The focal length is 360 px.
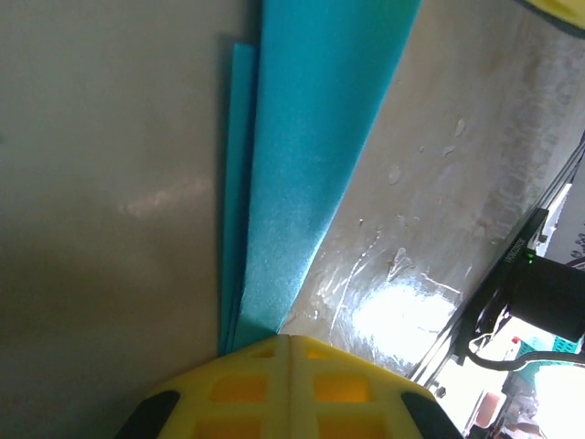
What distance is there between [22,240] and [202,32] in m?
0.04

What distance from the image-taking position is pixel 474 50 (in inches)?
4.86

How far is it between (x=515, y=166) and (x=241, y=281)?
23.0 centimetres

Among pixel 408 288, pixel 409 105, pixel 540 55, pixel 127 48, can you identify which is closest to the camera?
pixel 127 48

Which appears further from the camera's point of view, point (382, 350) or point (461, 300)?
point (461, 300)

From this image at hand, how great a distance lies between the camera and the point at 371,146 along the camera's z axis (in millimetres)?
96

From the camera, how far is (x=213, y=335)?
0.249ft

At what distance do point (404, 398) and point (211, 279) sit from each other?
4.1 centimetres

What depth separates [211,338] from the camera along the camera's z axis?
76mm

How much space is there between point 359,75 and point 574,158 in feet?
1.76

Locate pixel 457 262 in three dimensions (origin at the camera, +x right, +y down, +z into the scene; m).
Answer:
(0.098, 0.023, 0.206)

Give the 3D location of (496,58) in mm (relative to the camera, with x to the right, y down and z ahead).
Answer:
(84, -65, 142)

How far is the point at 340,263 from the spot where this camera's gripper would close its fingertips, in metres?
0.03

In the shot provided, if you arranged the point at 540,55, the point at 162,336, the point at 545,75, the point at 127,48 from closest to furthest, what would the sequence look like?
the point at 127,48 < the point at 162,336 < the point at 540,55 < the point at 545,75

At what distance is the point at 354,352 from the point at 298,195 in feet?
0.28

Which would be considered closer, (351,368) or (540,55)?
(351,368)

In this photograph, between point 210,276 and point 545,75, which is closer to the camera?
point 210,276

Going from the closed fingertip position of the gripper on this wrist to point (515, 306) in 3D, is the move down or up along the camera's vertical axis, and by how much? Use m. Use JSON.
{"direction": "down", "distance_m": 0.042}

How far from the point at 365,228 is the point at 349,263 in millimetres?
12

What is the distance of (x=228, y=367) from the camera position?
7.3 cm

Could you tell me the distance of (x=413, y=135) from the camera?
0.367 feet

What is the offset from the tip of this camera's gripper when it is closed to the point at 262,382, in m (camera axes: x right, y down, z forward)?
(-0.006, -0.003, -0.023)

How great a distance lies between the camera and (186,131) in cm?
5.6

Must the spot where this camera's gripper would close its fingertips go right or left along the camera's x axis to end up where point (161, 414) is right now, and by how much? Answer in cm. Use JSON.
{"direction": "left", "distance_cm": 2.1}

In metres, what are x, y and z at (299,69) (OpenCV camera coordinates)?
(0.002, -0.028, 0.065)

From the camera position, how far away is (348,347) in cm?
13.1

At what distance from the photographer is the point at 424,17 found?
9.3cm
